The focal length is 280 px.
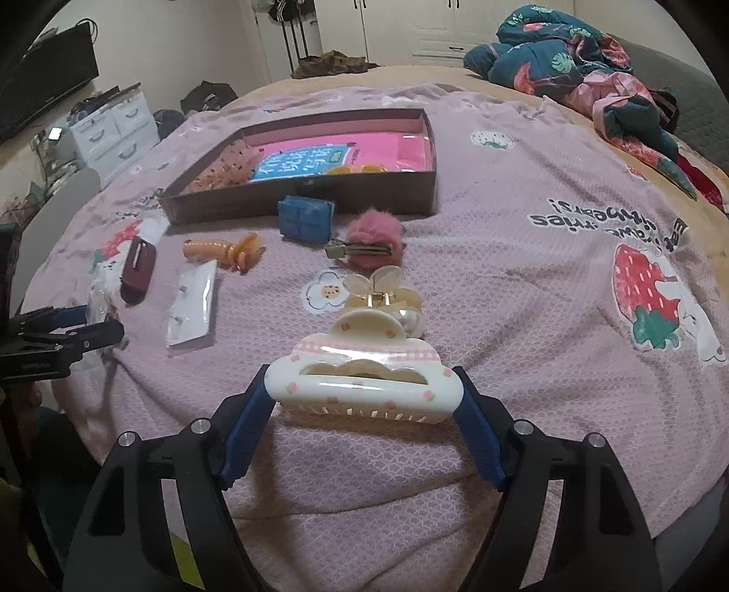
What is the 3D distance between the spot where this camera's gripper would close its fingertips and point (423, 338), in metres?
0.039

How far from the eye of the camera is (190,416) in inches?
4.97

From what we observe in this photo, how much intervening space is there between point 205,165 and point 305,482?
401 mm

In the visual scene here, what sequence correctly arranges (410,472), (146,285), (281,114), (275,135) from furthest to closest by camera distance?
(281,114), (275,135), (146,285), (410,472)

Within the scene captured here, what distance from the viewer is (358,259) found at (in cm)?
18.6

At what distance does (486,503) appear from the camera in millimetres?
89

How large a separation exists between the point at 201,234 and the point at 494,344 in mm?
276

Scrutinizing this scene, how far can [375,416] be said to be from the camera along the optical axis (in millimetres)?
103

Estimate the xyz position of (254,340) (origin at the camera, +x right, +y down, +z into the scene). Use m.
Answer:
(-0.065, 0.025, 0.160)

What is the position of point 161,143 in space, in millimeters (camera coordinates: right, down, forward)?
(-605, -469, 579)

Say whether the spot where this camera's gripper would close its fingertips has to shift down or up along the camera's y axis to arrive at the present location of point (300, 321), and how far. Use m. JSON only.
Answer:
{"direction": "up", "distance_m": 0.023}

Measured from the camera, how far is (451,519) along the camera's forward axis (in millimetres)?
89

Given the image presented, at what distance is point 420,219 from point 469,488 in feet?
0.640

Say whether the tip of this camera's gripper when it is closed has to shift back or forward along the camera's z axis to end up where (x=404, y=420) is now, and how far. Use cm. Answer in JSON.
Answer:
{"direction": "back", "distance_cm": 2.7}

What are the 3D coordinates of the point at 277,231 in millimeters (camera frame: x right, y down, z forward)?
(-75, -60, 234)

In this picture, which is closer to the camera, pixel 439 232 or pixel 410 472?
pixel 410 472

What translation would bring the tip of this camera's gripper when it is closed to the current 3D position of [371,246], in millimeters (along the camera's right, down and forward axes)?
(5, -70, 47)

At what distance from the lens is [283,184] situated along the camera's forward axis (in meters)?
0.218

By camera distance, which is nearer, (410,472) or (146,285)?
(410,472)

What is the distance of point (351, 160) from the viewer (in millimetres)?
299

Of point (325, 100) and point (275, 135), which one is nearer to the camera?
point (275, 135)

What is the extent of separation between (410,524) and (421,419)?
52mm

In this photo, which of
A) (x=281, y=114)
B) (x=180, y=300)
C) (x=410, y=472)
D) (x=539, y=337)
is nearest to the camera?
(x=410, y=472)

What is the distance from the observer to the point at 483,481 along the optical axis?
95 mm

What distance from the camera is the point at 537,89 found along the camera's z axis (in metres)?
0.655

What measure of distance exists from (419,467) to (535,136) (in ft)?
1.457

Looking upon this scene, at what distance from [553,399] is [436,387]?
7.2 centimetres
